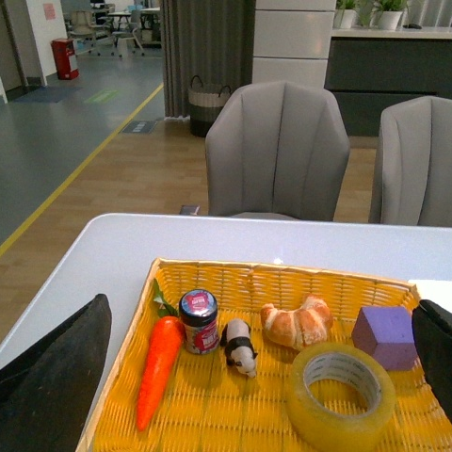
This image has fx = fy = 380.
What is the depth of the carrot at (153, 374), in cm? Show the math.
Physical size ≈ 13.4 cm
Edges: (137, 425), (173, 316)
Apparent size = √((173 - 137)² + (425 - 316)²) = 115 px
Distance from the camera = focal length × physical size / apparent size = 380 × 13.4 / 115 = 44.3 cm
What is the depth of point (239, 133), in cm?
103.3
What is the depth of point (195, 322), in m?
0.448
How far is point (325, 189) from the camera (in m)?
1.029
